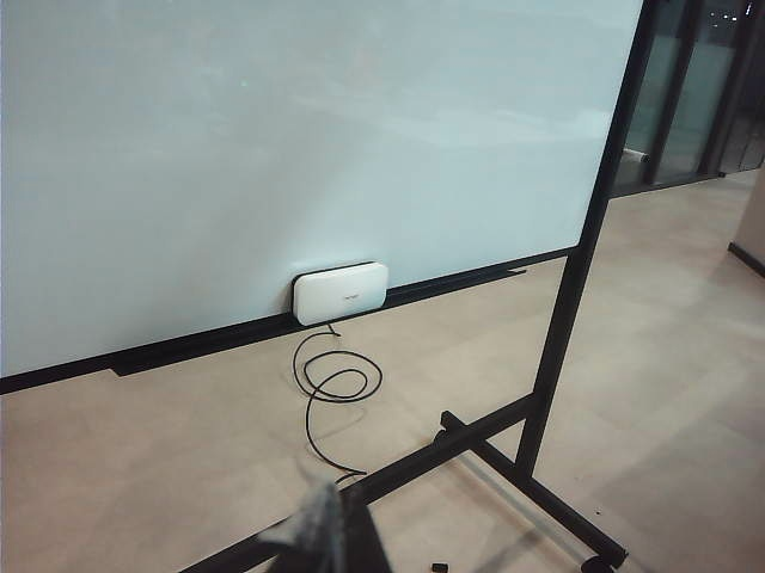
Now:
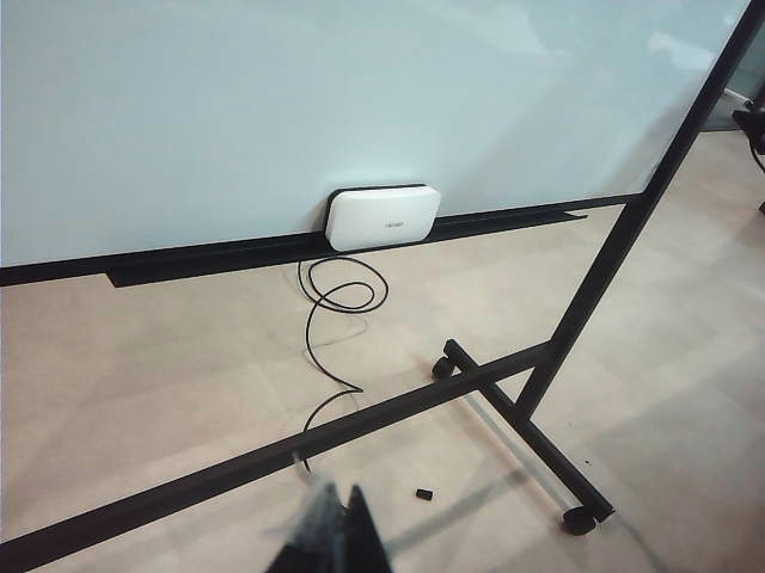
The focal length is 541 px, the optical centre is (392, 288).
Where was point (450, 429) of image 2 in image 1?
[457, 499]
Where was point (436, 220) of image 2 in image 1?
[389, 290]
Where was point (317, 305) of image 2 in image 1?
[313, 398]
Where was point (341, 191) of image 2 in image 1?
[300, 275]
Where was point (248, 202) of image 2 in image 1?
[223, 294]
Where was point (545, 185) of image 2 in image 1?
[483, 249]
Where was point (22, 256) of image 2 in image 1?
[42, 360]
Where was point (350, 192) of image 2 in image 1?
[309, 275]
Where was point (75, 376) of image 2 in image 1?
[89, 500]
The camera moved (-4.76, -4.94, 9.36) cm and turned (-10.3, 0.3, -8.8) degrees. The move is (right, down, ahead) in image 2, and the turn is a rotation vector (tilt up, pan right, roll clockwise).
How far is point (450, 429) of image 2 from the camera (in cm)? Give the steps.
Match in image 1: (457, 499)
Lens distortion: small
Corrected for the turn = (457, 499) rotated by (10.3, -0.3, 8.8) degrees = (427, 400)
Shift in y = 400 - 429 = -29 px
Pixels from centre = 400 - 288 = 112 px
Depth = (focal length * move down - pixels from centre * move ahead) / shift = (541 * (-4.94) - 112 * 9.36) / (-29) = (-2672.54 - 1048.32) / (-29) = -3720.86 / (-29) = 128.3 cm
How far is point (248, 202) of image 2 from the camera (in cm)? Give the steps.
Match in image 1: (223, 294)
Lens distortion: small
Corrected for the turn = (223, 294) rotated by (10.3, -0.3, 8.8) degrees = (225, 169)
Shift in y = 169 - 202 = -33 px
Pixels from centre = 169 - 288 = -119 px
Depth = (focal length * move down - pixels from centre * move ahead) / shift = (541 * (-4.94) - (-119) * 9.36) / (-33) = (-2672.54 - (-1113.84)) / (-33) = -1558.7 / (-33) = 47.2 cm
